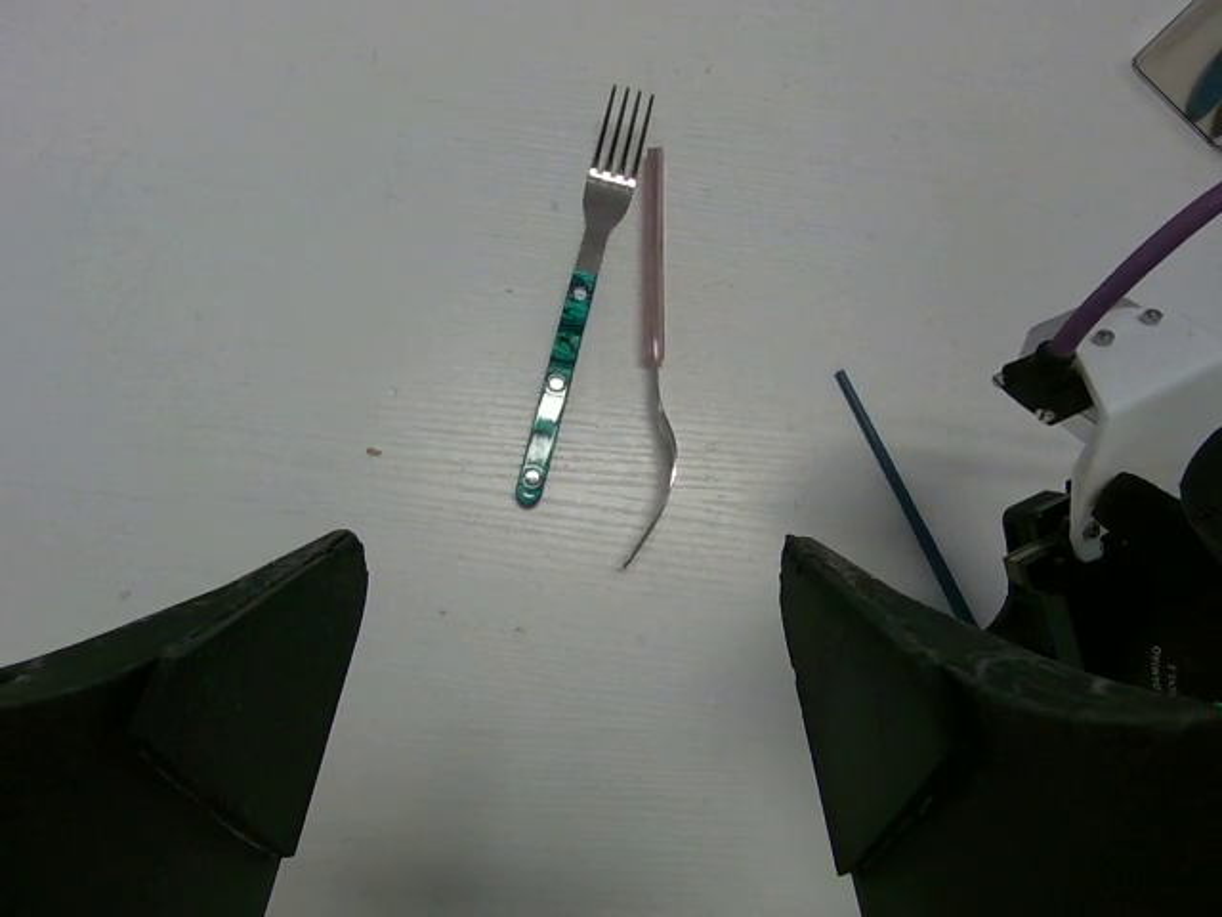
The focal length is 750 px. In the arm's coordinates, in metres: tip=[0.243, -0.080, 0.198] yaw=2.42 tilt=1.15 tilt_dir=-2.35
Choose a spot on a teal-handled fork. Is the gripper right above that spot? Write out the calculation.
Teal-handled fork: at (608, 180)
Going straight down, the gripper lands at: (531, 612)
Offset right in the picture ≈ 0.032 m
Offset up in the picture ≈ 0.216 m
Picture right, in the arm's axes = (cos(yaw), sin(yaw)) = (cos(2.42), sin(2.42)) = (-0.751, 0.661)
Picture up, in the arm's axes = (-sin(yaw), cos(yaw)) = (-0.661, -0.751)
Move = offset right × picture right + offset up × picture up = 0.032 × (-0.751, 0.661) + 0.216 × (-0.661, -0.751) = (-0.167, -0.141) m
New position = tip + move = (0.243, -0.080) + (-0.167, -0.141) = (0.076, -0.221) m
Distance to move = √((-0.167)² + (-0.141)²) = 0.219 m
Lined up (within 0.02 m)? 0.219 ≥ 0.02, so no
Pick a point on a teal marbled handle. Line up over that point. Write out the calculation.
Teal marbled handle: at (566, 344)
Going straight down, the gripper lands at: (531, 612)
Offset right in the picture ≈ 0.012 m
Offset up in the picture ≈ 0.123 m
Picture right, in the arm's axes = (cos(yaw), sin(yaw)) = (cos(2.42), sin(2.42)) = (-0.751, 0.661)
Picture up, in the arm's axes = (-sin(yaw), cos(yaw)) = (-0.661, -0.751)
Move = offset right × picture right + offset up × picture up = 0.012 × (-0.751, 0.661) + 0.123 × (-0.661, -0.751) = (-0.090, -0.084) m
New position = tip + move = (0.243, -0.080) + (-0.090, -0.084) = (0.153, -0.164) m
Distance to move = √((-0.090)² + (-0.084)²) = 0.123 m
Lined up already (within 0.02 m)? 0.123 ≥ 0.02, so no
